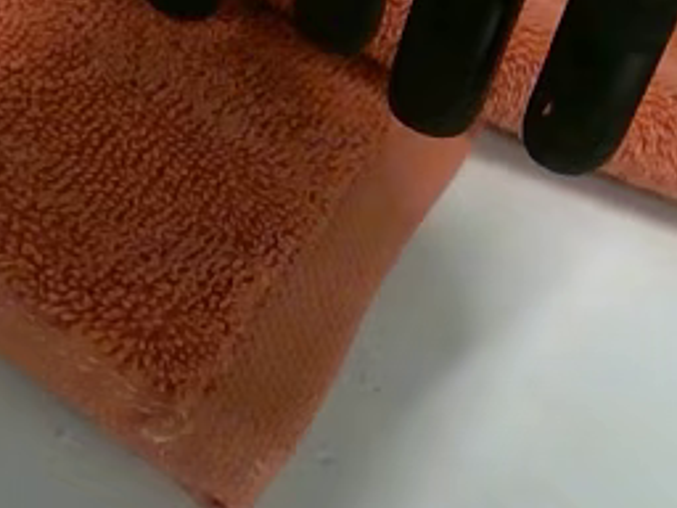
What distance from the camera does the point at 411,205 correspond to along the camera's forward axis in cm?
18.7

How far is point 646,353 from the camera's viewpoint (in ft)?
0.68

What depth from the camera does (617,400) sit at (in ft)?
0.63

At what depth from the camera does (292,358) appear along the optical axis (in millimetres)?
148

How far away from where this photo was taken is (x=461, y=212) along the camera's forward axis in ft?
0.67

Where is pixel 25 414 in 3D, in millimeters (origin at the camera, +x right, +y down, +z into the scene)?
(-39, 20, 125)

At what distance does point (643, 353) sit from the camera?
8.10 inches

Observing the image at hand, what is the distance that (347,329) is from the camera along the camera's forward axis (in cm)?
16.1

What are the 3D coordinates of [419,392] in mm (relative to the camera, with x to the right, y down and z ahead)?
(12, 22, 166)

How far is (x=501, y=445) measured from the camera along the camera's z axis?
0.17 meters

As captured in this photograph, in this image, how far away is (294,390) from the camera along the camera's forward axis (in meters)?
0.15

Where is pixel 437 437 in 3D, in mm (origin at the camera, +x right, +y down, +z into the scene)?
(15, 28, 162)
